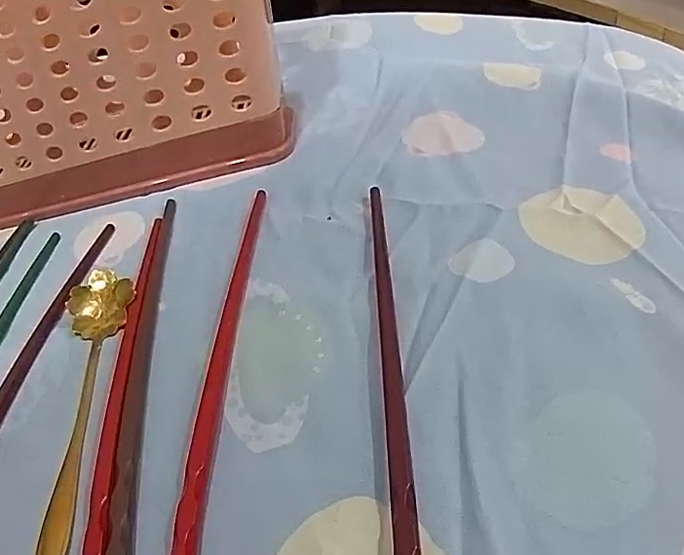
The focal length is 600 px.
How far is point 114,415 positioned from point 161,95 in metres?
0.158

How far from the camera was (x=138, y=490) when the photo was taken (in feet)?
0.531

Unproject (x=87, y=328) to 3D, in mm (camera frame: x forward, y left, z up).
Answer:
(214, 96, -15)

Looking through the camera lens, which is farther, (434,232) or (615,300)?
(434,232)

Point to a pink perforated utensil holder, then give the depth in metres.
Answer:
[97, 81], 0.257 metres

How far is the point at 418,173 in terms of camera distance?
0.270 metres

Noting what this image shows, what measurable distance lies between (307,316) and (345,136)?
131mm

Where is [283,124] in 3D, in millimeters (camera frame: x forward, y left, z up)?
(298, 29, 78)

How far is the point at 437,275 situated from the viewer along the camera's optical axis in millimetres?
214

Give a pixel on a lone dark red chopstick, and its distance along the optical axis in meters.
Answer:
[403, 518], 0.145 meters

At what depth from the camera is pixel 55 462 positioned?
0.173m

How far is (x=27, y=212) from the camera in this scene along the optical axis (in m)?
0.294

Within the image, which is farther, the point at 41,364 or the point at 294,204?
the point at 294,204

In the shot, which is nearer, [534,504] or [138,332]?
[534,504]

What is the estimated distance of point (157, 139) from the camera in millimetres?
280

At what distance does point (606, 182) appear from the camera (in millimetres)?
253

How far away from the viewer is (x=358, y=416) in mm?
173

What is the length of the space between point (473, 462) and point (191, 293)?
0.407 feet

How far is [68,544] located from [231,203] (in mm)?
165
